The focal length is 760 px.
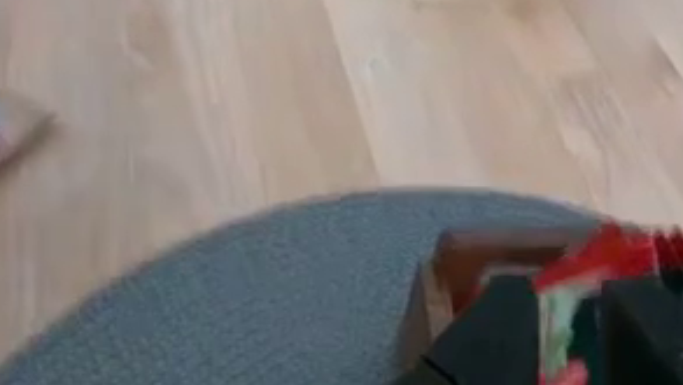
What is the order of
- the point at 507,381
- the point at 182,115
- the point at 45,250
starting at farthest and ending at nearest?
the point at 182,115 → the point at 45,250 → the point at 507,381

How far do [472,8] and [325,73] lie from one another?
10.4cm

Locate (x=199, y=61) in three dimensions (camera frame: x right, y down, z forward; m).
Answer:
(-0.062, -0.060, 0.359)

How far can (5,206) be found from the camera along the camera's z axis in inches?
11.72

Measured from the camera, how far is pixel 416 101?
357 mm

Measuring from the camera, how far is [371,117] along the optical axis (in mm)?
346

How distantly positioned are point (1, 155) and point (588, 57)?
0.28 m

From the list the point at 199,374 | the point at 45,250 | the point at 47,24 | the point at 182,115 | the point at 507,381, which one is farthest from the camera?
the point at 47,24

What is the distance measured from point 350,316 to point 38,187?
0.412 feet

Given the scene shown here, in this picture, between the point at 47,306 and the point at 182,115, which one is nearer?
the point at 47,306

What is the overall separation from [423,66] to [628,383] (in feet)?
1.00

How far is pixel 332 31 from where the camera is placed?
385 millimetres

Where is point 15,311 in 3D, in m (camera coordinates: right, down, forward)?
(-0.103, 0.038, 0.270)

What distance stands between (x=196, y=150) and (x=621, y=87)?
216mm

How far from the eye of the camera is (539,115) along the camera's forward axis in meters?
0.36

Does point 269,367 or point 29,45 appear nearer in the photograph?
point 269,367

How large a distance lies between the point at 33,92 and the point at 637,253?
254 millimetres

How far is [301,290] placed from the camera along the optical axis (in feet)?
0.92

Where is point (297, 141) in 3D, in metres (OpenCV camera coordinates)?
(-0.017, -0.022, 0.333)

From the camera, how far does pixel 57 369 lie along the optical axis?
10.10 inches

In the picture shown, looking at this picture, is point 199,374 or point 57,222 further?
point 57,222

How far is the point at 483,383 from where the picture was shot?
68 millimetres

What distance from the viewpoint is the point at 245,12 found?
0.39 m
